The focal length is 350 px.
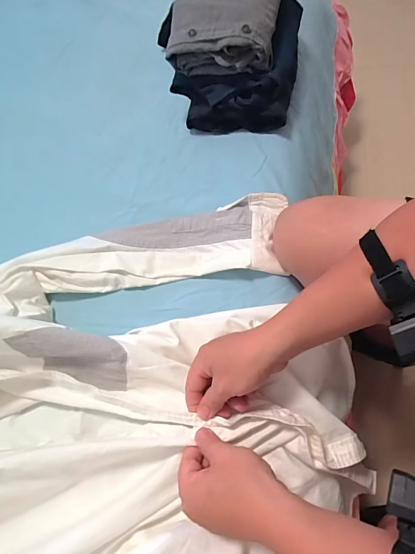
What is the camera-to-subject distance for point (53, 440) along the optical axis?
458 millimetres

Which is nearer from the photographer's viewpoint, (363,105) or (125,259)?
(125,259)

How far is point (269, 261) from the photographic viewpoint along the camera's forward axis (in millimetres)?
478

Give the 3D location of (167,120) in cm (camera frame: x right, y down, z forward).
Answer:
(-6.2, -29.4, 69.4)

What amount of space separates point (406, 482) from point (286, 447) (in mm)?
159

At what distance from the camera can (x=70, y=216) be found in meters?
0.667

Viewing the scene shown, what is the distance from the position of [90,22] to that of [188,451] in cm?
103.9

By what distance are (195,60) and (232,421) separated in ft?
1.760

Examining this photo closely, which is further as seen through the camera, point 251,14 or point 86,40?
point 86,40

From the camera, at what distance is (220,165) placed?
593 mm

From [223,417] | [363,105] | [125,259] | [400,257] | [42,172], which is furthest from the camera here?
[363,105]

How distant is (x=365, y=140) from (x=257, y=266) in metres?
1.134

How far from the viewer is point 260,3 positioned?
1.780 feet

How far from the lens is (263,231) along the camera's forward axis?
0.499m

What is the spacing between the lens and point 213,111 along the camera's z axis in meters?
0.613

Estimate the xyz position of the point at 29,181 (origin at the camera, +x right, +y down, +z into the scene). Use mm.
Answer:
(-302, -173, 725)

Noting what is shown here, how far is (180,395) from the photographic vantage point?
44.4 centimetres

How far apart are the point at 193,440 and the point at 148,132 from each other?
0.540 meters

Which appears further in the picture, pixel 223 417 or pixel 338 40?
pixel 338 40

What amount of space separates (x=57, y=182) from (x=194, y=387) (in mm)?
481

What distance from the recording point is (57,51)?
936 mm

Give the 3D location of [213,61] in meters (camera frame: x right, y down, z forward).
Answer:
(0.020, -0.338, 0.565)

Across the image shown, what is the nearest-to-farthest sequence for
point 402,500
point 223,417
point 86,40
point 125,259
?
point 402,500 < point 223,417 < point 125,259 < point 86,40
